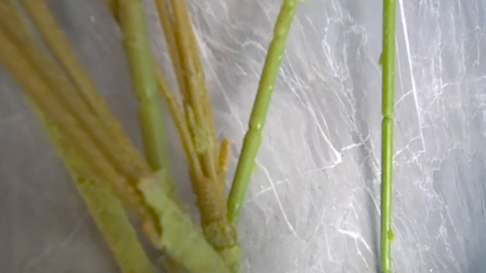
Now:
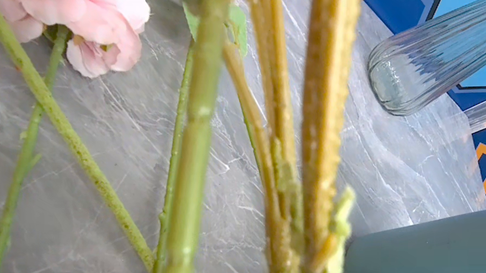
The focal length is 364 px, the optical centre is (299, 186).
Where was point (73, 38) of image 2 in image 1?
out of view
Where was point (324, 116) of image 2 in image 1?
moved
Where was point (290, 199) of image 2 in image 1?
moved
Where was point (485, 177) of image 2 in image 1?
out of view
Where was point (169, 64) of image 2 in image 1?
out of view
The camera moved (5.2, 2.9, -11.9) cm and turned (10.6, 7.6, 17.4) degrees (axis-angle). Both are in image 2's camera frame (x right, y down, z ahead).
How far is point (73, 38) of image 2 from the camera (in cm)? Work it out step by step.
Match in image 1: out of view, so can't triangulate
Depth by eye ≈ 19.7 cm
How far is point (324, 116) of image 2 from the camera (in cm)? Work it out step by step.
Match in image 1: it moved, so can't triangulate
Depth by eye ≈ 6.8 cm
